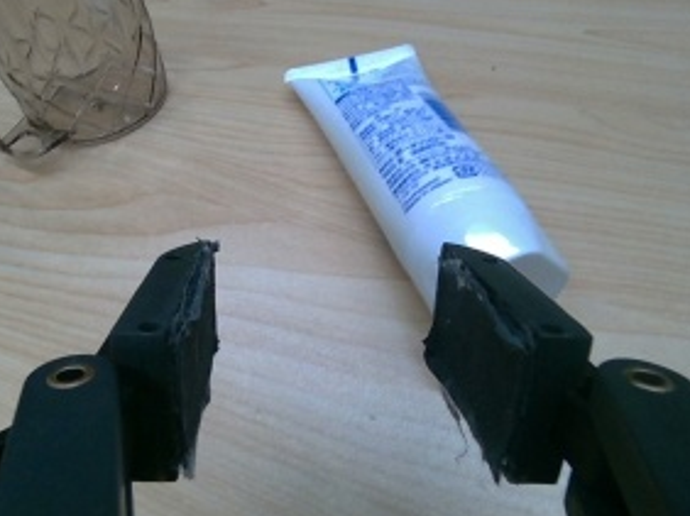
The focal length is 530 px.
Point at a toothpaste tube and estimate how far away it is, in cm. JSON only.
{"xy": [419, 145], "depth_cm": 16.7}
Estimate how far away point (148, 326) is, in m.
0.076
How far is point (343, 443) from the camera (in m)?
0.150
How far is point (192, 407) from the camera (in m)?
0.081
